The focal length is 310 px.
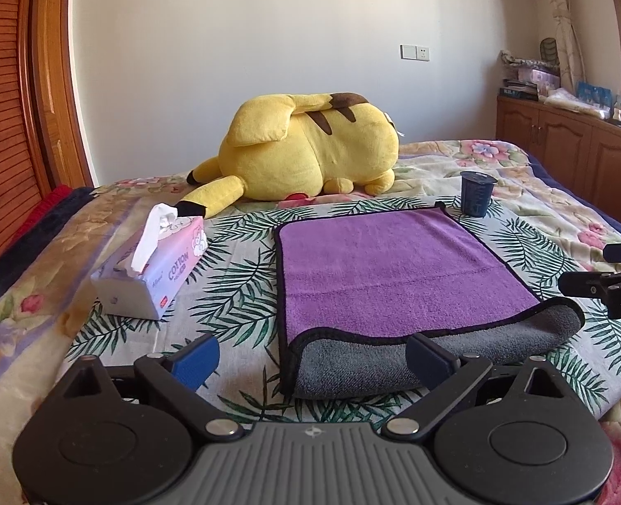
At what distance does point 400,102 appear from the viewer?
147.6 cm

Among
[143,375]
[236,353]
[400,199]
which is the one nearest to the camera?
[143,375]

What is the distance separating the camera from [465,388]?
0.071 meters

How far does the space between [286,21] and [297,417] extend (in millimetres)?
1636

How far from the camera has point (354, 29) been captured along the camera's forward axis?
1.259 m

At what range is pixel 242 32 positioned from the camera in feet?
3.993

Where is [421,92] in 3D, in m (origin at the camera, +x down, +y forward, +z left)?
(-0.888, 1.451, -0.606)

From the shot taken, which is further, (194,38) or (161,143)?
(161,143)

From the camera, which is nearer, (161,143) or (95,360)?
(95,360)

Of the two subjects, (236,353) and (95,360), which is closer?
(95,360)

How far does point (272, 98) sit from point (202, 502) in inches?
24.79

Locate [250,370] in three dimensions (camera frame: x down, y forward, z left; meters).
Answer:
(0.095, 0.233, 0.049)

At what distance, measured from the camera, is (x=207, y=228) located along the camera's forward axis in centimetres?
46.6

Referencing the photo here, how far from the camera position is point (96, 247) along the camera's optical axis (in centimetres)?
45.4

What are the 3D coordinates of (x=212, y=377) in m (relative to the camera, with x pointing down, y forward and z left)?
(0.098, 0.218, 0.078)

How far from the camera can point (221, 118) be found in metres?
1.442

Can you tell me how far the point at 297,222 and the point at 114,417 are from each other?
1.370 feet

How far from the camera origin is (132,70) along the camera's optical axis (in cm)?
121.1

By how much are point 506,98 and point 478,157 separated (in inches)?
41.09

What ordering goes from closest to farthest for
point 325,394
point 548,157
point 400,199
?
1. point 325,394
2. point 400,199
3. point 548,157

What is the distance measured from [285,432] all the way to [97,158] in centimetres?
194.1

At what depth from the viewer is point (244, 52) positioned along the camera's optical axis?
4.186ft

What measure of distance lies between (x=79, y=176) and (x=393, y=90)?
1.787m
